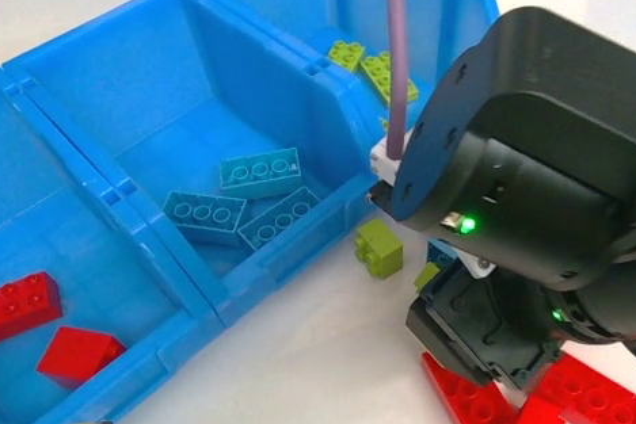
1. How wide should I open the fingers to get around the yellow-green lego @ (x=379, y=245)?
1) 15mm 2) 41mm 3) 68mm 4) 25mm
2) 41mm
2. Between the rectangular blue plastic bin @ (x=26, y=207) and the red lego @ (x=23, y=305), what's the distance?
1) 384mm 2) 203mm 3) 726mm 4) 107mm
4) 107mm
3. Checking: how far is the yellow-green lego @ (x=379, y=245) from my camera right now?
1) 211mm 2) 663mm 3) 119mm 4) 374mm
4) 374mm
